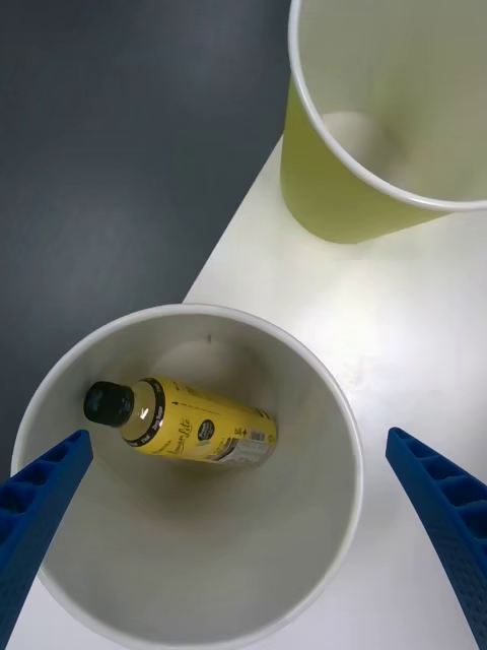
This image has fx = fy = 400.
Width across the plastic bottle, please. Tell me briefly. About 6.1 cm.
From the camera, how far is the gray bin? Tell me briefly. Close to 25.0 cm.
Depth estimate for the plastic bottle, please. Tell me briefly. That's 31.7 cm.
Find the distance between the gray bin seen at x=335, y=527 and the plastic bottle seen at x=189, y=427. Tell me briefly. Around 13.0 cm, point to point.
